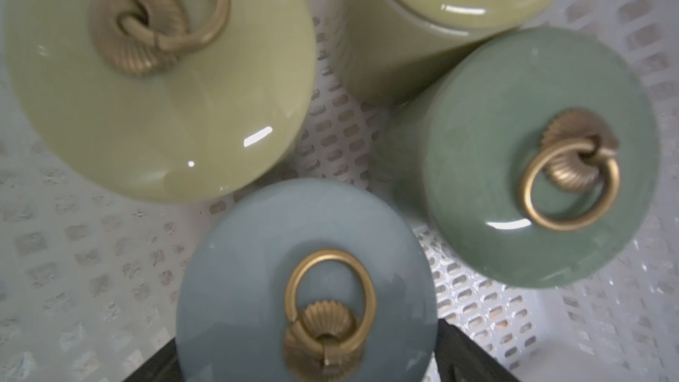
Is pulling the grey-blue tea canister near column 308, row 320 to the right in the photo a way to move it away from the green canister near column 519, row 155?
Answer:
No.
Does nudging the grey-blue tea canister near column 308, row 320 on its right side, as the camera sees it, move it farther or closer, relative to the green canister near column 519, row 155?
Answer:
Farther.
